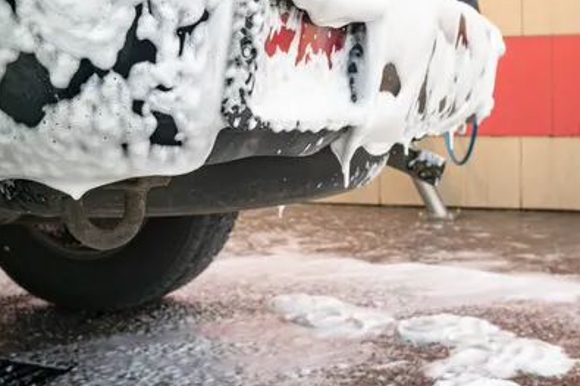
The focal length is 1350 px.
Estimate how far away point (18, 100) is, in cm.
174.9
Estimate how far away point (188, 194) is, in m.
2.014
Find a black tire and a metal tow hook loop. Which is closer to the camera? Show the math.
Black tire: pixel (110, 269), depth ≈ 265.9 cm
Metal tow hook loop: pixel (121, 228), depth ≈ 191.1 cm
Comparison: 191.1 < 265.9
Closer: metal tow hook loop
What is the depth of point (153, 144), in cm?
176.4
